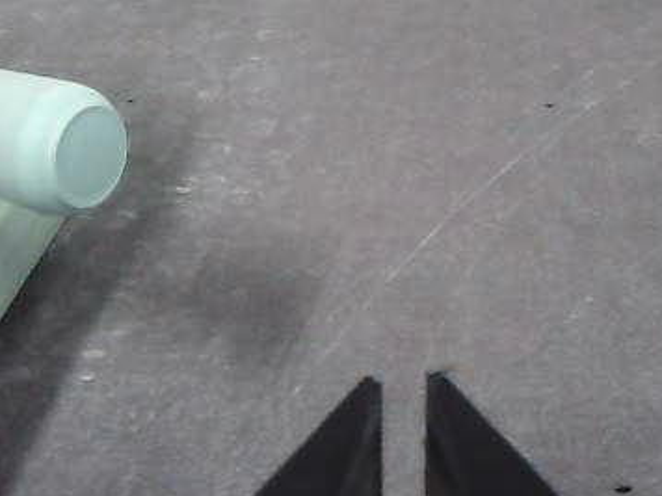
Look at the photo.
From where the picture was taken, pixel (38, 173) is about 19.1 centimetres away.
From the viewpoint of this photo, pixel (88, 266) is 34.1 centimetres away.
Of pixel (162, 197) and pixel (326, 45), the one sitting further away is pixel (326, 45).
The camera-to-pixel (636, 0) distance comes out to 54.5 centimetres.
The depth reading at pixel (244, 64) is 48.6 centimetres.
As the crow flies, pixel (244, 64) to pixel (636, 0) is 26.9 centimetres.
